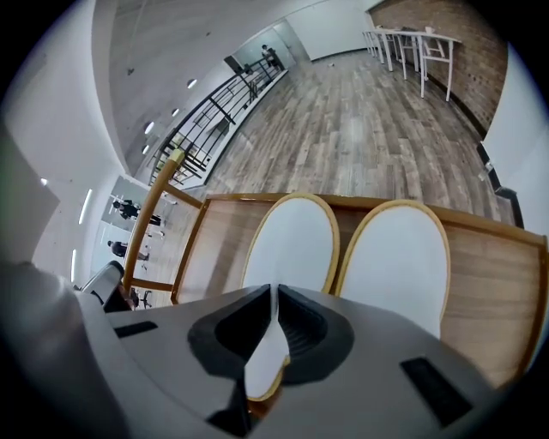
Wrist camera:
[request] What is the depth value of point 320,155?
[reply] 1035 millimeters
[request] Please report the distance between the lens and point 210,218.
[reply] 286 millimeters
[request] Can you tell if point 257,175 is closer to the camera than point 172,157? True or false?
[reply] false
